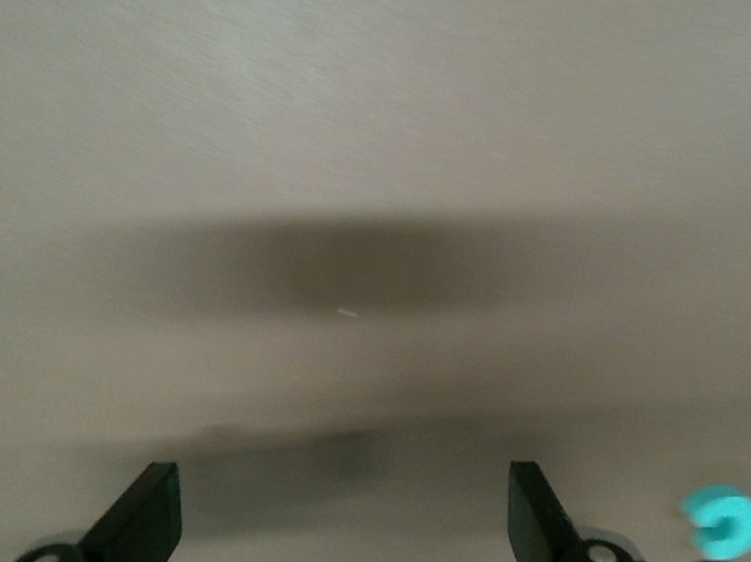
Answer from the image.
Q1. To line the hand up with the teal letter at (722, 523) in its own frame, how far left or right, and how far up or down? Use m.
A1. You'd move 0.131 m to the right and 0.032 m down.

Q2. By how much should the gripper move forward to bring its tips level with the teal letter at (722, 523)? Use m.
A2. 0.028 m forward.

